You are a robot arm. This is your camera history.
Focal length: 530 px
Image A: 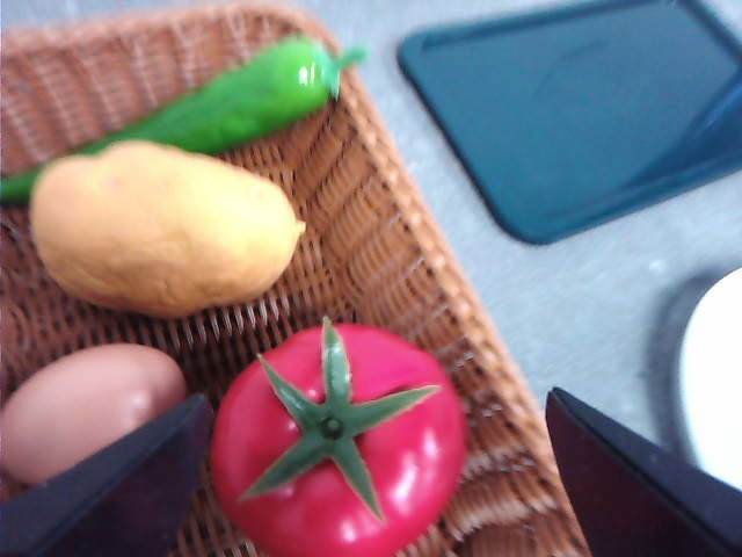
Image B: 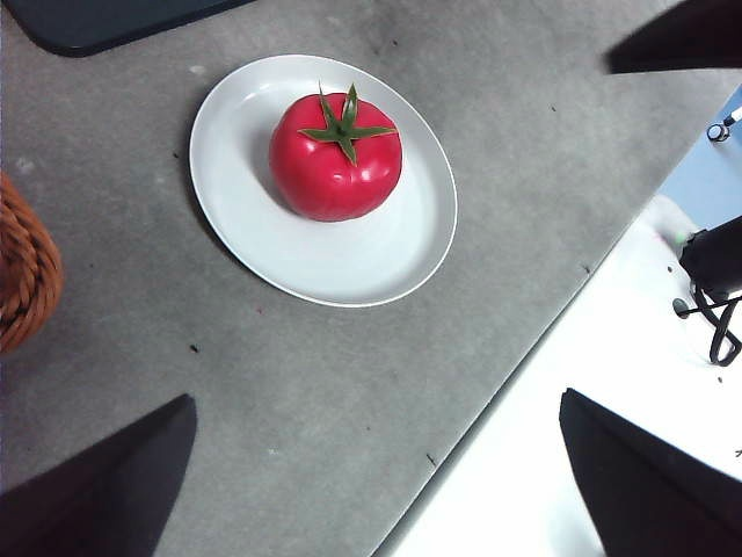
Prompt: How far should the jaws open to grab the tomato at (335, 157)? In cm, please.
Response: 7.9 cm.

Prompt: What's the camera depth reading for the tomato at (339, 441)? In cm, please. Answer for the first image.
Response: 15.0 cm.

